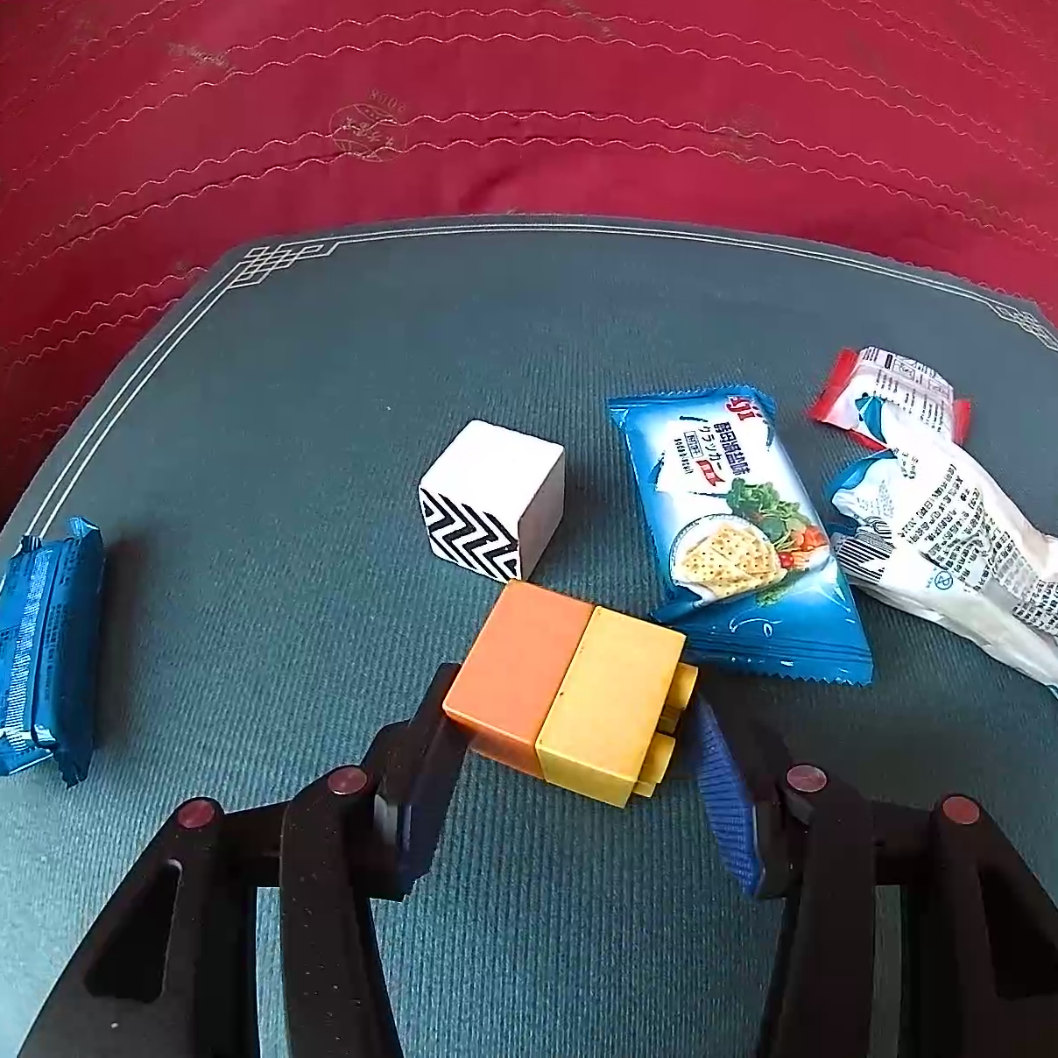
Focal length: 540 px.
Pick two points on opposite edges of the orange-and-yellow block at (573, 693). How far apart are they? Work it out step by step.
Actual size ≈ 4.4 cm
Endpoints: (467, 657), (675, 728)
Size in pixels = √((675 − 467)² + (728 − 657)²) = 220 px
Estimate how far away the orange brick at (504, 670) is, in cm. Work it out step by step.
Actual size ≈ 1.9 cm
Endpoints: (466, 658), (558, 688)
Size in pixels = √((558 − 466)² + (688 − 658)²) = 97 px
Distance from the camera = focal length × actual size ÷ size in pixels = 540 × 1.9 ÷ 97 = 10.6 cm
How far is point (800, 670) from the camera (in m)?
0.125
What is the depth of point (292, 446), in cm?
18.9
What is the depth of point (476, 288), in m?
0.276
